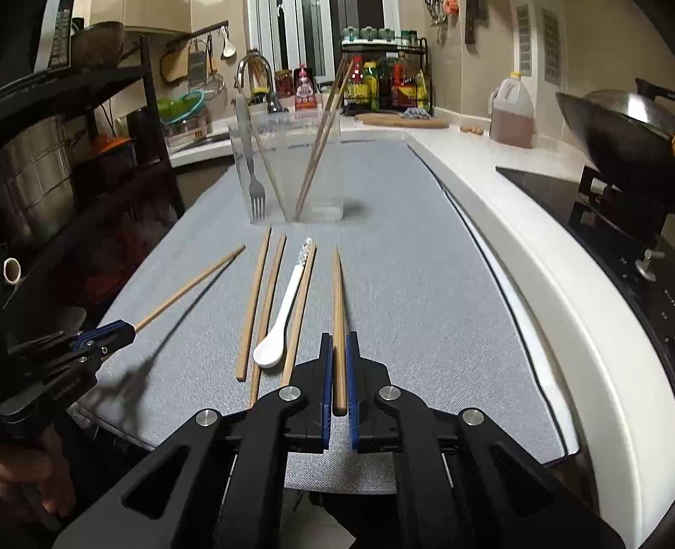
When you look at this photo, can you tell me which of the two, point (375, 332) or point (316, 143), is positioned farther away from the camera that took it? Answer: Point (316, 143).
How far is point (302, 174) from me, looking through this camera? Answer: 33.7 cm.
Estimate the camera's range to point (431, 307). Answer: 23.3 cm.
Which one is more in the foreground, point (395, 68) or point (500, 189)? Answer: Point (500, 189).
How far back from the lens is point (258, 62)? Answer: 97.8 cm.
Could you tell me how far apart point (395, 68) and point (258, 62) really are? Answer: 65.9 cm.
